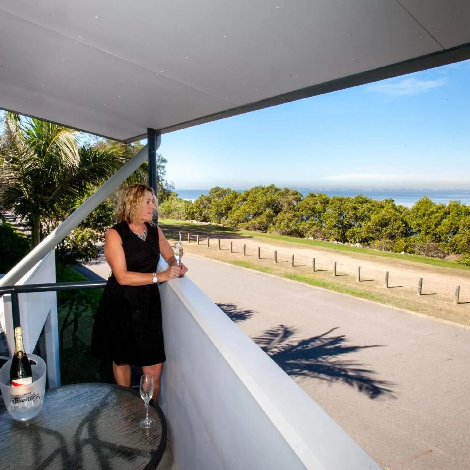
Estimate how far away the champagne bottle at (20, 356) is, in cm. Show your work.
Edge pixels: (19, 326), (19, 386)
Physical size ~ 29.5 cm
Size in pixels = 386 - 326 = 60 px
Focal length ~ 360 px
Distance = focal length * physical size / size in pixels = 360 * 29.5 / 60 = 177.0 cm
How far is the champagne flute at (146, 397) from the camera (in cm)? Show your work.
Edge pixels: (146, 374), (146, 428)
Physical size ~ 26.9 cm
Size in pixels = 428 - 374 = 54 px
Distance = focal length * physical size / size in pixels = 360 * 26.9 / 54 = 179.3 cm
